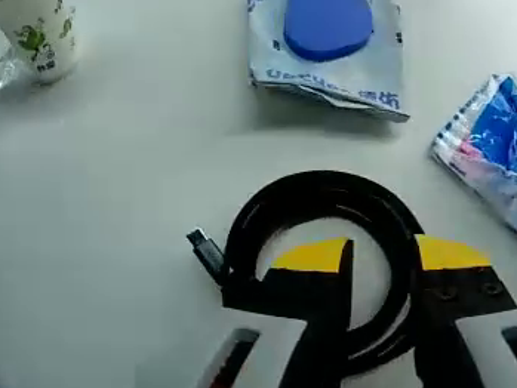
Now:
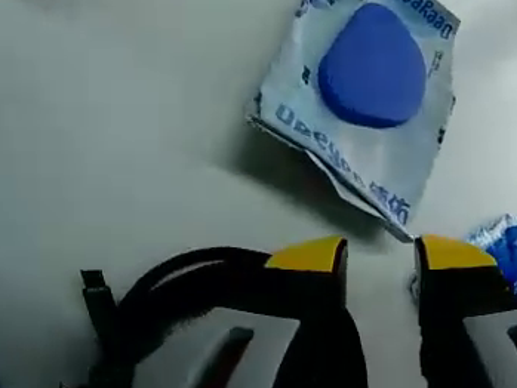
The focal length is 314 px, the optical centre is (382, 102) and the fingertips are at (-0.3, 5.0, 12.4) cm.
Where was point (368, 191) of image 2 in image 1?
[358, 96]
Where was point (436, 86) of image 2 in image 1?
[379, 5]
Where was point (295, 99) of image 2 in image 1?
[275, 63]
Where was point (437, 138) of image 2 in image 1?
[397, 40]
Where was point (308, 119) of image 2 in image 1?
[291, 69]
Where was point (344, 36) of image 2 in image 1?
[290, 6]
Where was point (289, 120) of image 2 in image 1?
[278, 75]
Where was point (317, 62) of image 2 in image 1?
[281, 33]
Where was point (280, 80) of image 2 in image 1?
[259, 56]
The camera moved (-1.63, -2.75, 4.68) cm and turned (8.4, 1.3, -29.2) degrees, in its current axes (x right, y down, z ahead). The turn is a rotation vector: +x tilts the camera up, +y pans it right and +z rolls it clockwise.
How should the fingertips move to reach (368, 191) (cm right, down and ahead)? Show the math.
Match in image 1: (358, 96)
Lens distortion: small
Without the rotation = (358, 96) rotated by (-8.4, -1.3, 29.2) degrees = (345, 127)
Parallax in y = 127 - 191 = -64 px
Pixels from centre = 127 - 102 = 25 px
Depth = (focal length · move down - pixels from centre · move ahead) / parallax = (314 · (-2.75) - 25 · 4.68) / (-64) = (-863.5 - 117) / (-64) = -980.5 / (-64) = 15.3 cm
Right of the camera ≈ -0.7 cm
Down from the camera ≈ 4.5 cm
Offset = (right, down, depth) - fingertips = (-0.7, 4.5, 15.3) - (-0.3, 5.0, 12.4) = (-0.4, -0.5, 2.9) cm
Would closing now pinch that exact spot? no
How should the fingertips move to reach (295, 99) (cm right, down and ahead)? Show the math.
Match in image 1: (275, 63)
Lens distortion: too large to triangulate
Depth by eye ≈ 14.8 cm
Right of the camera = (x - centre x) · depth / focal length = (295 - 382) · 14.8 / 314 = -4.1 cm
Down from the camera = (y - centre y) · depth / focal length = (99 - 102) · 14.8 / 314 = -0.1 cm
Offset = (right, down, depth) - fingertips = (-4.1, -0.1, 14.8) - (-0.3, 5.0, 12.4) = (-3.8, -5.1, 2.4) cm
Would closing now pinch that exact spot? no
